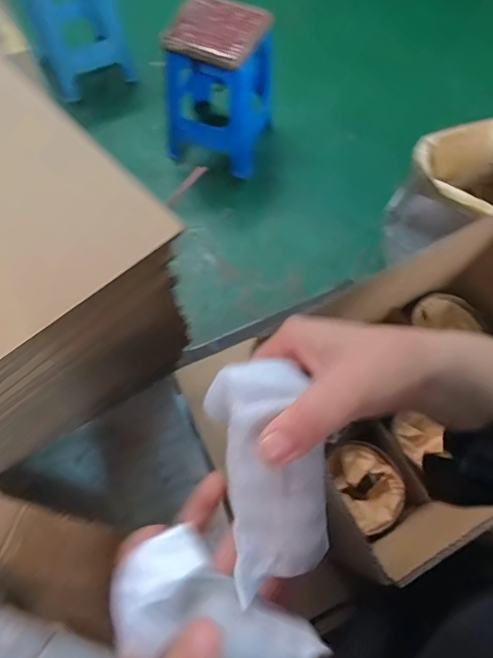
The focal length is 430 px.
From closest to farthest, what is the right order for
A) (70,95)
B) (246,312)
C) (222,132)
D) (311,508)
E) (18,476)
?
(311,508) → (18,476) → (246,312) → (222,132) → (70,95)

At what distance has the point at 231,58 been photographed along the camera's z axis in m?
1.240

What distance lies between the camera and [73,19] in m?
1.582

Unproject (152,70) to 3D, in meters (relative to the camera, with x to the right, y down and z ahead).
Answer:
(-0.398, -1.098, 1.799)

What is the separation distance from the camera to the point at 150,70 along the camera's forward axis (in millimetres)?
1792

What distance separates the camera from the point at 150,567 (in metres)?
0.207

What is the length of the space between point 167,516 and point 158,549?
280mm

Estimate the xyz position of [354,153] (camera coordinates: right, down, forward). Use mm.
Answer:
(442, -721, 1762)

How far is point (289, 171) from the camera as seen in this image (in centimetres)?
168.2

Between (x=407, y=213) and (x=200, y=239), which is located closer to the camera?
(x=407, y=213)

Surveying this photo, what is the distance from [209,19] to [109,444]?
1.339m

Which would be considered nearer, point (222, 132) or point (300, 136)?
point (222, 132)

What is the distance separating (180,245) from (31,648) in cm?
115.6

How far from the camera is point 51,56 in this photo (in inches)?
63.61

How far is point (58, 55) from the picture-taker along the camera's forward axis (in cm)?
162.2

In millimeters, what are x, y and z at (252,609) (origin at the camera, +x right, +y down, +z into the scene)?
(3, 144, 226)

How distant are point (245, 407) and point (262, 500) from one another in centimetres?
4.8

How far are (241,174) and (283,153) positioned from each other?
0.673ft

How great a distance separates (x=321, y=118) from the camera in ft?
5.648

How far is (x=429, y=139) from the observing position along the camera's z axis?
921 mm

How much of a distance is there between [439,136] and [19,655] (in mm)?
1075

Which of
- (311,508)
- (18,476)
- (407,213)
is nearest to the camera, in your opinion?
(311,508)

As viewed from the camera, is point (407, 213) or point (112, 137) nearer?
point (407, 213)
